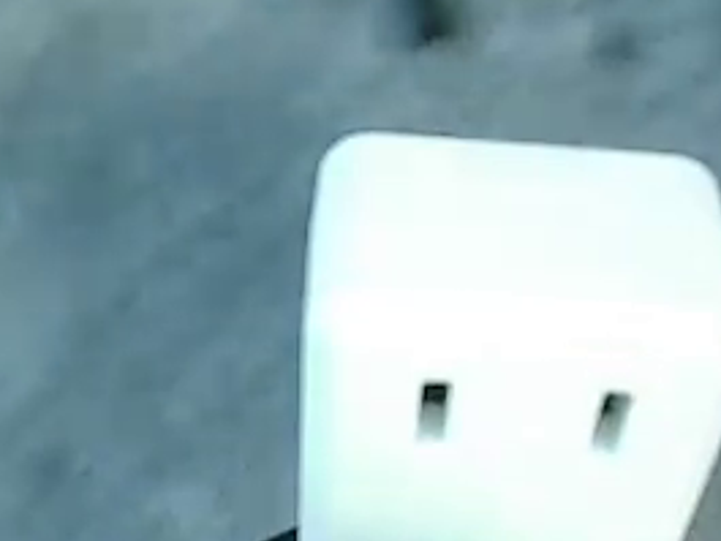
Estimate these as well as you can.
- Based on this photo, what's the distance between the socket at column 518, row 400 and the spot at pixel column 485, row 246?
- 0.5 inches.
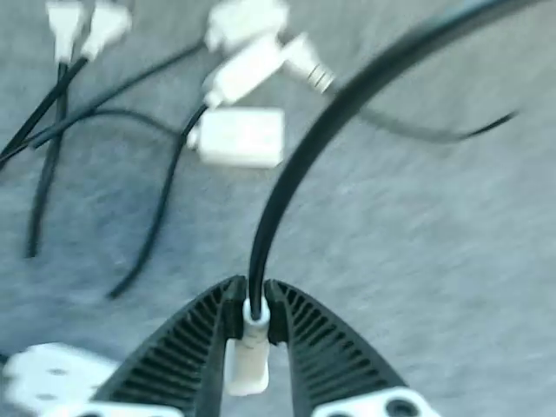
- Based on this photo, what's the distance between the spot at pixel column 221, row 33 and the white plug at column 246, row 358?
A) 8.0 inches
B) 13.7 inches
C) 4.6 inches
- A
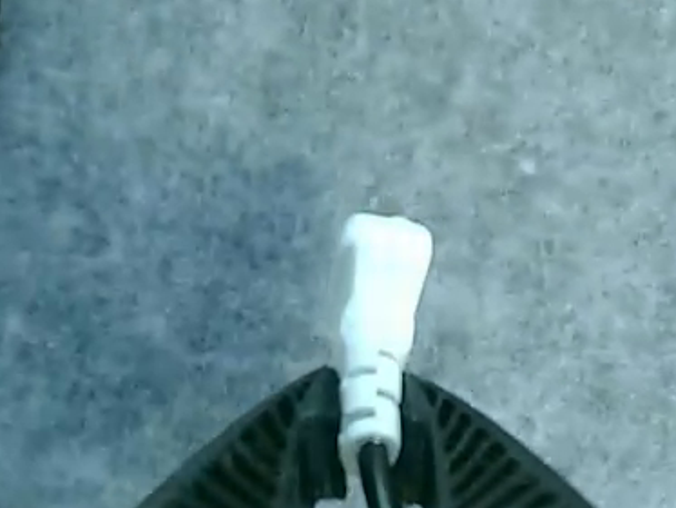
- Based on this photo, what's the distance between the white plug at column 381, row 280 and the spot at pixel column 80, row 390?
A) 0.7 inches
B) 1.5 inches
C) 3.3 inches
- C
